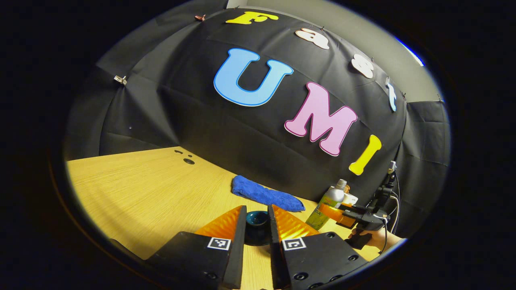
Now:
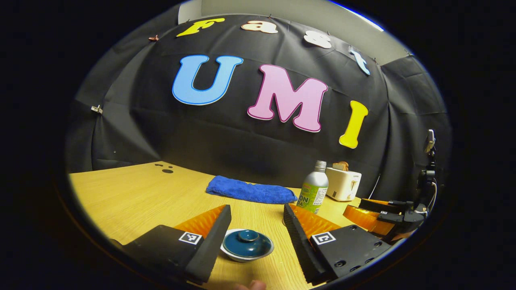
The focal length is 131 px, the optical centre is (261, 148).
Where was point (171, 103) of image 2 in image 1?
[209, 93]
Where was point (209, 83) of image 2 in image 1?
[255, 85]
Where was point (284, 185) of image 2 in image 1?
[292, 193]
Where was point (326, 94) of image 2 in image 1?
[354, 124]
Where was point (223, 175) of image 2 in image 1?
[243, 174]
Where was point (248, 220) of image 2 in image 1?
hidden
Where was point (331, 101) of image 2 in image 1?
[355, 131]
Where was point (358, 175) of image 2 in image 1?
[356, 199]
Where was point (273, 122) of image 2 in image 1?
[303, 139]
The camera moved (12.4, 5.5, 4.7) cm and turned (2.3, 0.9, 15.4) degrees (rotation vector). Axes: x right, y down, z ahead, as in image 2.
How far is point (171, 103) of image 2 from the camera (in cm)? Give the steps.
Same point in image 1: (209, 93)
Lens distortion: too large to triangulate
Depth by eye ≈ 50.7 cm
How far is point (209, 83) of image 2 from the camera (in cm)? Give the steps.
Same point in image 1: (255, 85)
Lens distortion: too large to triangulate
Depth by eye ≈ 51.6 cm
